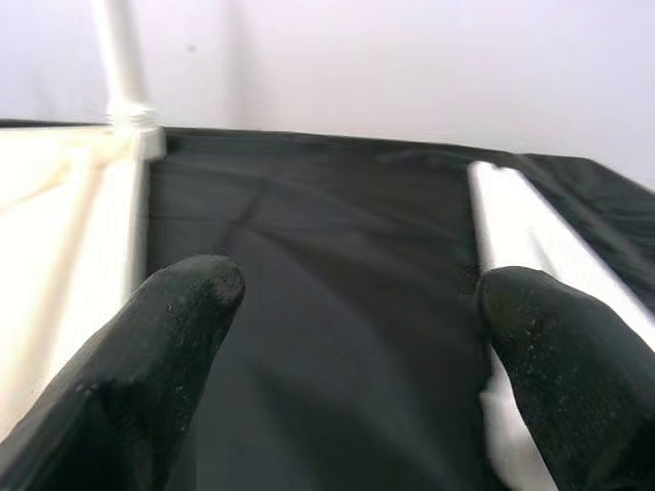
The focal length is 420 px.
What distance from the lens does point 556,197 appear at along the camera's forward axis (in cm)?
51.7

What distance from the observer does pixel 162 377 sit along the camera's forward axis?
0.062m

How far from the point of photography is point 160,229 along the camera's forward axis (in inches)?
15.17

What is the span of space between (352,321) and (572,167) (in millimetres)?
484

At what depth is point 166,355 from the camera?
62 millimetres

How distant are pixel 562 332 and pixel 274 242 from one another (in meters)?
0.327

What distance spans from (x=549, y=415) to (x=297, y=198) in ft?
1.313

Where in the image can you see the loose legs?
(533, 235)

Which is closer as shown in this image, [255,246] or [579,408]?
[579,408]

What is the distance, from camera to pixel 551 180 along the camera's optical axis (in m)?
0.560

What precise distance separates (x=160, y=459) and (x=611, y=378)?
2.73 inches

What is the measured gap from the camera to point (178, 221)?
1.326ft

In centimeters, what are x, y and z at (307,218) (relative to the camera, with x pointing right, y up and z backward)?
(-2.1, 2.2, -42.5)

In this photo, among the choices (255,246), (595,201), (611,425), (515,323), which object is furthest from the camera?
(595,201)

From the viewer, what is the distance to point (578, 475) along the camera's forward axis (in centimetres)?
6.6

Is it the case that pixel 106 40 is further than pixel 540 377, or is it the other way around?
pixel 106 40

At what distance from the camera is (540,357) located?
75 millimetres

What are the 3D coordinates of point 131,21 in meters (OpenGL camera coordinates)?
(-0.218, 0.243, -0.459)
